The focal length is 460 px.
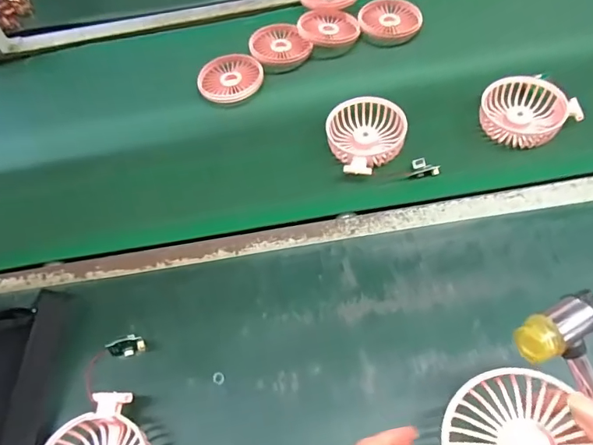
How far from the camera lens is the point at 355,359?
1.288 ft

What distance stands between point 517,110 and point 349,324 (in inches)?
12.46

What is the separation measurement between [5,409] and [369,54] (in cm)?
57.9

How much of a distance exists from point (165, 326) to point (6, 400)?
13.6cm

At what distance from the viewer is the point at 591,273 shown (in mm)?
408

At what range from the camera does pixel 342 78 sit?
0.625 meters

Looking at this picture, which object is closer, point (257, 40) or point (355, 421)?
point (355, 421)

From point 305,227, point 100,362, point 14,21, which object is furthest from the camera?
point 14,21

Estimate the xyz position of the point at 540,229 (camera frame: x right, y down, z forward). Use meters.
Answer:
(0.235, 0.007, 0.438)

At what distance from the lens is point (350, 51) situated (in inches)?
25.07

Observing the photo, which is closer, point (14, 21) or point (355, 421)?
point (355, 421)

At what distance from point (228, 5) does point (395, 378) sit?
585mm

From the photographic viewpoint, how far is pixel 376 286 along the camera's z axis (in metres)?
0.425

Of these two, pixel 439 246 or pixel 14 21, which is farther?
pixel 14 21

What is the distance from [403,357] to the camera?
0.389 m

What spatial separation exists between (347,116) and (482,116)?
154mm

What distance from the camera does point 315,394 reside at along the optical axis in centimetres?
38.2

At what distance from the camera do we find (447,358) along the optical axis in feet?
1.257

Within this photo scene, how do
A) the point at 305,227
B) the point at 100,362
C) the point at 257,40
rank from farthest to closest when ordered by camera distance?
the point at 257,40 > the point at 305,227 > the point at 100,362

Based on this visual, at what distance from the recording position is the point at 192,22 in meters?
0.699

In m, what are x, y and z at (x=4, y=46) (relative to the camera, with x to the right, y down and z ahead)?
(-0.448, -0.270, 0.705)

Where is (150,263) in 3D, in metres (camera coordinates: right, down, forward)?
(-0.152, 0.042, 0.474)

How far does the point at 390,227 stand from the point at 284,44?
33.2 centimetres
